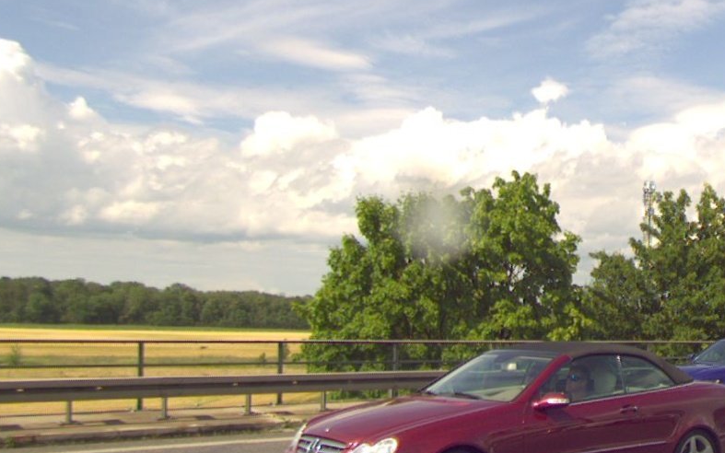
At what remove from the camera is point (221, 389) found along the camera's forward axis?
1460 centimetres

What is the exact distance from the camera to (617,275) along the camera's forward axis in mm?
34738

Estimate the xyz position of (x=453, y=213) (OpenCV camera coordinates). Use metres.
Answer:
(2.69, -0.39, 26.86)

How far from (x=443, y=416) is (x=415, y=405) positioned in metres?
0.42

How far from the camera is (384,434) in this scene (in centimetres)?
675

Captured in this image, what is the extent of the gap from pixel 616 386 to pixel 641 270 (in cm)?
2585

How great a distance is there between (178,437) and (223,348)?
3102 millimetres

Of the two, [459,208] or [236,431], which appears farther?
[459,208]

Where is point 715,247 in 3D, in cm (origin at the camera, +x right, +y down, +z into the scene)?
(1266, 59, 3147)

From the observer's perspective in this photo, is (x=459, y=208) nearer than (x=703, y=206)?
Yes

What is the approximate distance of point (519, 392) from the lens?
7.47m

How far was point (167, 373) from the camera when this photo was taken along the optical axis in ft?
50.7

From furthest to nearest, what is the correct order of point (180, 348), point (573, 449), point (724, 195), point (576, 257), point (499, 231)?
point (724, 195)
point (576, 257)
point (499, 231)
point (180, 348)
point (573, 449)

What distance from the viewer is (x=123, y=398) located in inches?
572

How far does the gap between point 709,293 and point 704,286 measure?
1219 mm

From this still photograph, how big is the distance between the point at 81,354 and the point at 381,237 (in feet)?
38.7

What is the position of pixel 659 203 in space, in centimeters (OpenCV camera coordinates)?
(1067, -89, 3204)

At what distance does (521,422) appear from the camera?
689cm

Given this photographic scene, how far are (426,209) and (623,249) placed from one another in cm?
1205

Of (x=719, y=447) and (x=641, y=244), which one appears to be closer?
(x=719, y=447)

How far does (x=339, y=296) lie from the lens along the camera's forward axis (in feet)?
87.4

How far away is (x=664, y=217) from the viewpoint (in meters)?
31.9

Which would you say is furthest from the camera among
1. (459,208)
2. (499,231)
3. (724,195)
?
(724,195)
